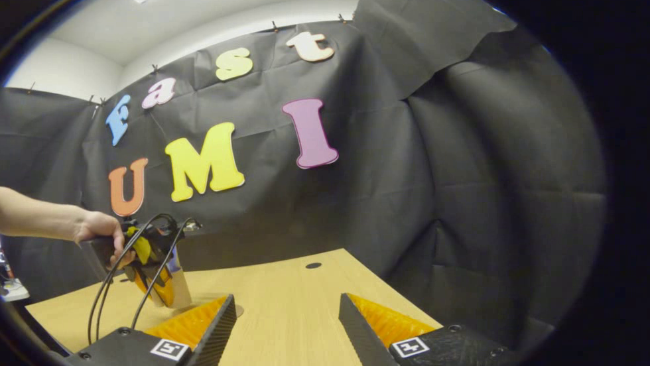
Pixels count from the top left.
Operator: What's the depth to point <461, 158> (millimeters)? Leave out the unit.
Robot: 593
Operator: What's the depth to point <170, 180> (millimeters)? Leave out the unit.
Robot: 787
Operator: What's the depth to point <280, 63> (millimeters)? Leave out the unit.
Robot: 914
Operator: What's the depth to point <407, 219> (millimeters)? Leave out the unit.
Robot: 744
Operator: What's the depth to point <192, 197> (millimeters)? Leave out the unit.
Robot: 771
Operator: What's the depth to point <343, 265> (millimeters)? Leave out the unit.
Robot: 609
